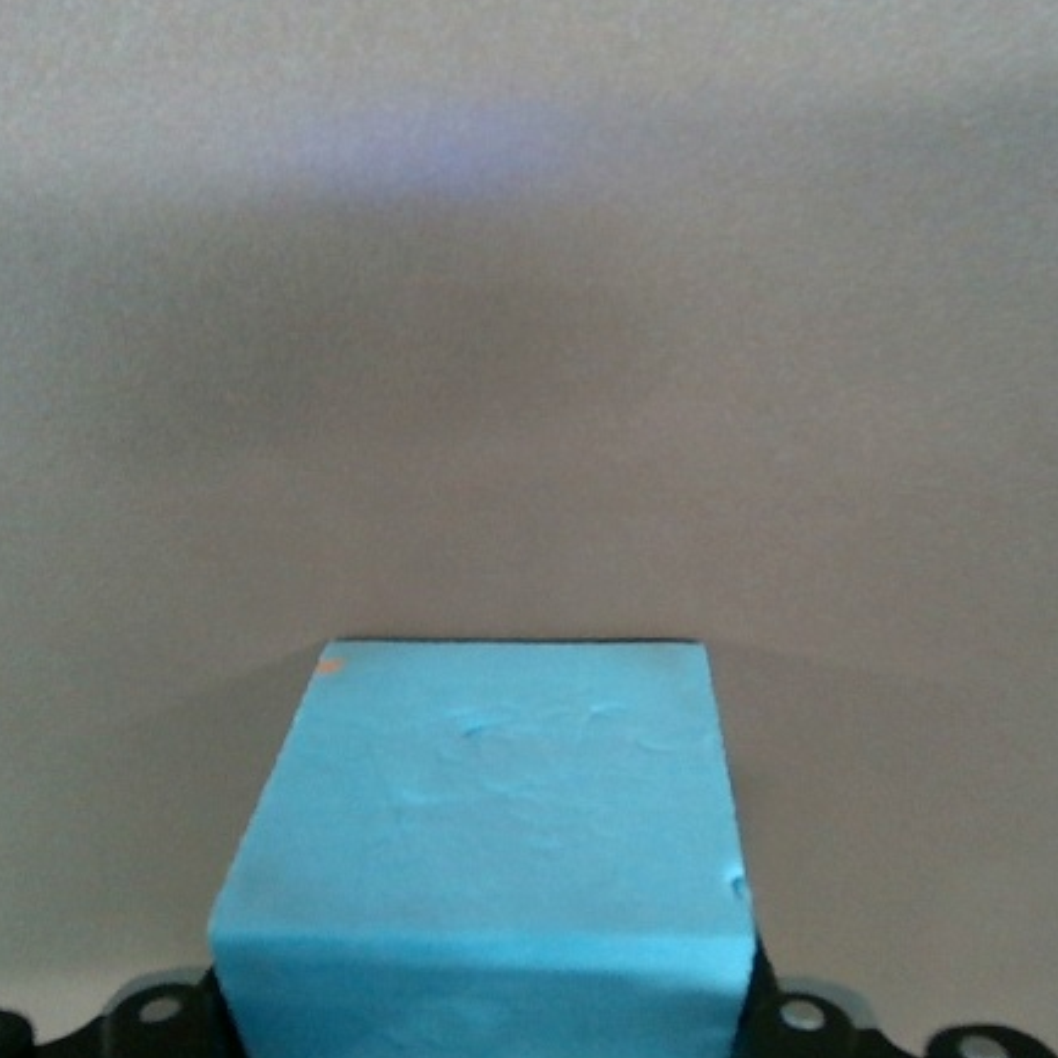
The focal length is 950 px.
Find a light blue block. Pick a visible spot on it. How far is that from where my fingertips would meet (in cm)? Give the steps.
Where the fingertips would meet: at (507, 947), depth ≈ 16.4 cm
Light blue block: at (487, 934), depth ≈ 10.7 cm
Forward = object depth − fingertip depth = 10.7 − 16.4 = -5.7 cm
Right of the fingertips ≈ 0.1 cm
Down from the fingertips ≈ -2.3 cm
Total distance = √(forward² + right² + down²) = √((-5.7)² + 0.1² + (-2.3)²) = 6.1 cm
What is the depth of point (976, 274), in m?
0.125
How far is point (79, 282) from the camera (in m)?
0.126
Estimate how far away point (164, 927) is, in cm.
18.5
